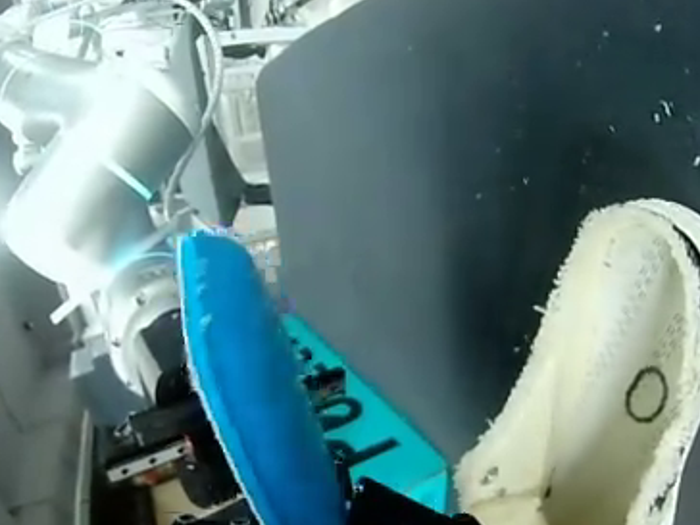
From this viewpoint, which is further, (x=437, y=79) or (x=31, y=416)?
(x=31, y=416)

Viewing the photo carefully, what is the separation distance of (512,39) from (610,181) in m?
0.093

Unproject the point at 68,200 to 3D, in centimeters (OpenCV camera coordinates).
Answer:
(-19.3, -5.3, 23.3)

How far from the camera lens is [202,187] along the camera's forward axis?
1.316 metres

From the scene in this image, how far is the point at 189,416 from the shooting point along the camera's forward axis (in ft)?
0.545

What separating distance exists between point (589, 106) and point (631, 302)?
9.4 centimetres

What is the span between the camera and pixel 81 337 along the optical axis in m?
4.350

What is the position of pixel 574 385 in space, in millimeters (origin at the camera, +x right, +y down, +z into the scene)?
(116, 57, 179)

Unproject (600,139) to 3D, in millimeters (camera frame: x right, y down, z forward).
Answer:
(119, -65, 163)

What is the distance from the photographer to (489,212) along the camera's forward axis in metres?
0.246

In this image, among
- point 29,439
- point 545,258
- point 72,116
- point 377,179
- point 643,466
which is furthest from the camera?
point 29,439

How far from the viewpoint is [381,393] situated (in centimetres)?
44.0

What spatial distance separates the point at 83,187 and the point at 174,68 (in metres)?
1.410

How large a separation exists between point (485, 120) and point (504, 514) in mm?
218

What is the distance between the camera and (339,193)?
0.425 m

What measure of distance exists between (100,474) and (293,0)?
449.7 cm

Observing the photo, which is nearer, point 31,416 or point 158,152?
point 158,152

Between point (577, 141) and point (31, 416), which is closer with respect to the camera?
point (577, 141)

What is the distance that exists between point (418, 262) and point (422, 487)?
0.204 meters

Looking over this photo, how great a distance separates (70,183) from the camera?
23.1 cm

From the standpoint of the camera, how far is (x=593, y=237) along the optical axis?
5.27 inches

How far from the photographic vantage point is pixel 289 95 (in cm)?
47.6

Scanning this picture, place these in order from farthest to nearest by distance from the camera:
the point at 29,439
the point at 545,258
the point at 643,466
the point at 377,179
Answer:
the point at 29,439, the point at 377,179, the point at 545,258, the point at 643,466
